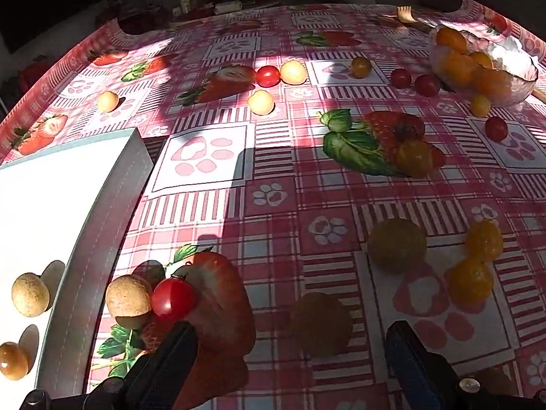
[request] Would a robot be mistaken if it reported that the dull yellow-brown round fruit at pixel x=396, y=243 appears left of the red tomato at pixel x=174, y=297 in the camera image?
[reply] Yes.
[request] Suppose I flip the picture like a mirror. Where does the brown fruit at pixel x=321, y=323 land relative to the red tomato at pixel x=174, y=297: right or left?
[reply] Left.
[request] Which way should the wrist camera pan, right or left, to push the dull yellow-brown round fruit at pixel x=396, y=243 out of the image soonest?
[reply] Left.
